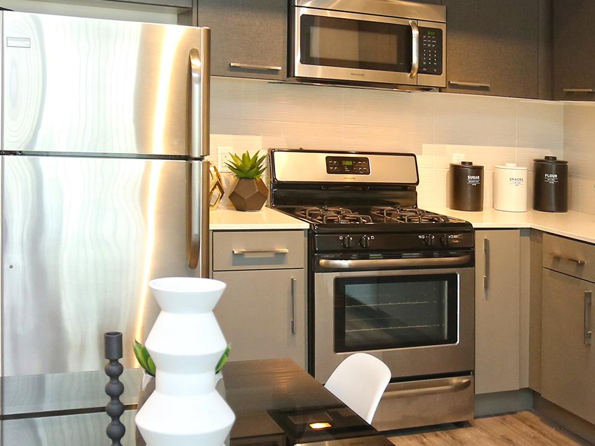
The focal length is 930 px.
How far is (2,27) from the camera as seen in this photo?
11.1 feet

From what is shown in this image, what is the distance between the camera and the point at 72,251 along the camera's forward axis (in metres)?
3.47

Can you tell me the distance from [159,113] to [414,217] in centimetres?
122

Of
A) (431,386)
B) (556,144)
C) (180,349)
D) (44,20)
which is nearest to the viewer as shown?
(180,349)

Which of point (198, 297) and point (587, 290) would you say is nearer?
point (198, 297)

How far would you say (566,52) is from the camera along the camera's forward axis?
4391 millimetres

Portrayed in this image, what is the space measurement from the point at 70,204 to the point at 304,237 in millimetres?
913

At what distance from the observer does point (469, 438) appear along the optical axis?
13.1ft

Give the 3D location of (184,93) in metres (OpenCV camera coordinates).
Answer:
(-0.40, -0.48, 3.55)

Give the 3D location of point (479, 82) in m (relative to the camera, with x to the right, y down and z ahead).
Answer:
(0.88, -0.68, 4.43)

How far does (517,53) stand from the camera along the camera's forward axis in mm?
4483

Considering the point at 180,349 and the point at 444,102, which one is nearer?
the point at 180,349

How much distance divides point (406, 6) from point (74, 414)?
274 cm

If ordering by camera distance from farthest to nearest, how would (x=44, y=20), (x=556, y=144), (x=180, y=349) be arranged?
(x=556, y=144) > (x=44, y=20) > (x=180, y=349)

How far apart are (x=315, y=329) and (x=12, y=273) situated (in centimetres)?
115

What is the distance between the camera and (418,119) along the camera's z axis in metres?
4.65

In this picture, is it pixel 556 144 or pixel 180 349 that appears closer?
pixel 180 349

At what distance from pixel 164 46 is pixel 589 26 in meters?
1.97

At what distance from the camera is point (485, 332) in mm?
4160

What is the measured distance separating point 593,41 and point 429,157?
101 cm

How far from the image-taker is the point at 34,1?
4.05m

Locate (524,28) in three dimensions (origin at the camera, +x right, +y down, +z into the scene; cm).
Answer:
(112, -97, 449)

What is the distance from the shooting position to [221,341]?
4.74 feet
